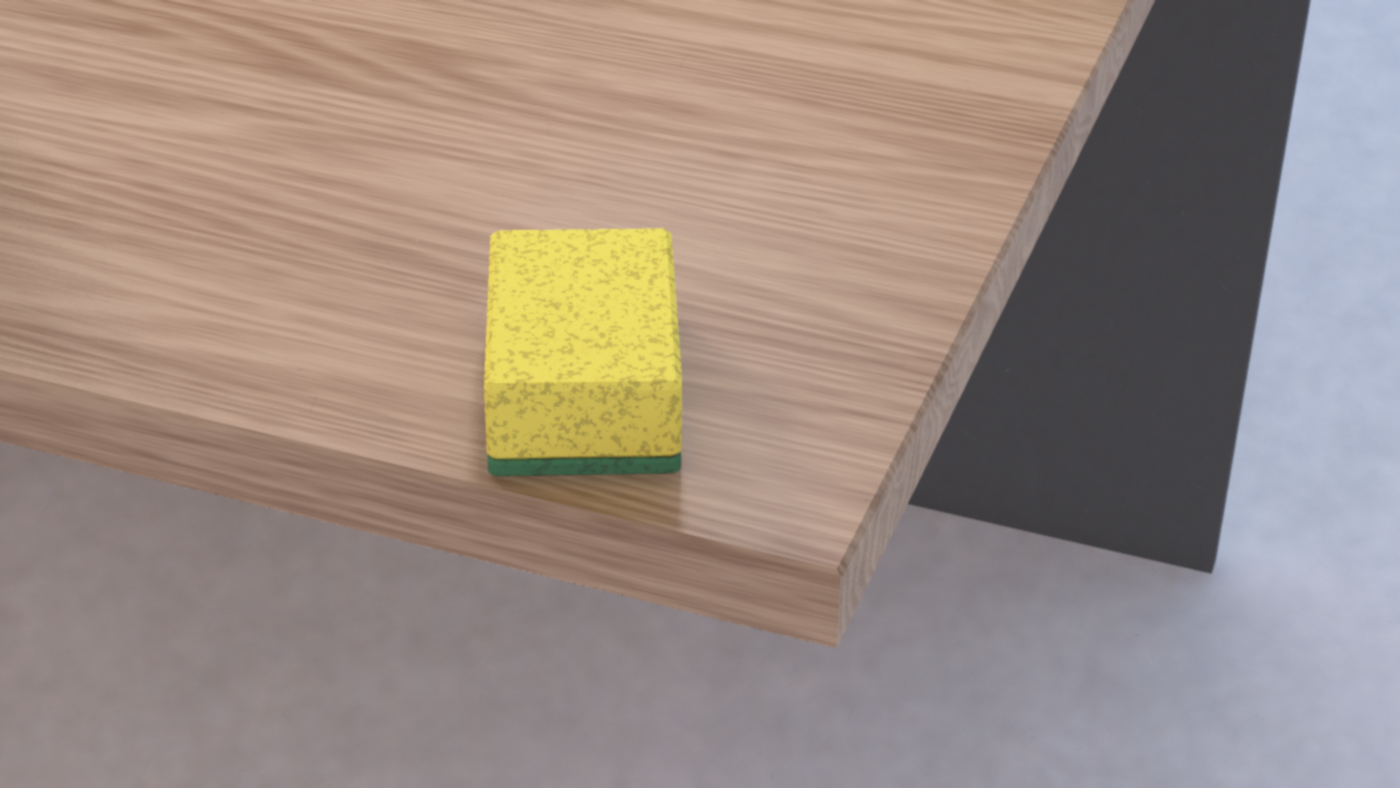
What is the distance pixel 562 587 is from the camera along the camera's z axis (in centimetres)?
205.4

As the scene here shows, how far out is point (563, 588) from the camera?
80.82 inches

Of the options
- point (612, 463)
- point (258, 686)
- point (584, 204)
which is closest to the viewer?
point (612, 463)

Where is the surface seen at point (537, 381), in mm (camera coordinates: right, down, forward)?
(-49, -4, 755)

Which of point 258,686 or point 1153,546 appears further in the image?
point 1153,546

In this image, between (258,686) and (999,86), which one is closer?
(999,86)

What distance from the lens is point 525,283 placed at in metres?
0.799

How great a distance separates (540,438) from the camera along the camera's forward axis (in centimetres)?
76.4

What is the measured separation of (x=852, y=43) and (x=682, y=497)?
307mm

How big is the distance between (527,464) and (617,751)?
115.4 centimetres

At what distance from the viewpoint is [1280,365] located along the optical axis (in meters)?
2.331

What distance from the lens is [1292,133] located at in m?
2.690

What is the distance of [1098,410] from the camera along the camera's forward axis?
203.1 centimetres

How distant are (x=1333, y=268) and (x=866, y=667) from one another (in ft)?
2.526

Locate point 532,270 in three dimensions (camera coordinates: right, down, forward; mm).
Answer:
(-53, -39, 806)

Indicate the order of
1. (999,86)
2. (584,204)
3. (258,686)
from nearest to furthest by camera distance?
(584,204) < (999,86) < (258,686)

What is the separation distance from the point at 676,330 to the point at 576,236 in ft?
0.203

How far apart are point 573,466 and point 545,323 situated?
46mm

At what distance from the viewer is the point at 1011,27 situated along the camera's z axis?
3.361 feet

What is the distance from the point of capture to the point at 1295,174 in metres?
2.619

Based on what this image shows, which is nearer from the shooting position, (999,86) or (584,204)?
(584,204)

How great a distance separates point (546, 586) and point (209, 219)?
1182 mm

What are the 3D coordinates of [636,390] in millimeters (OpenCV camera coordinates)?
(-19, -1, 756)
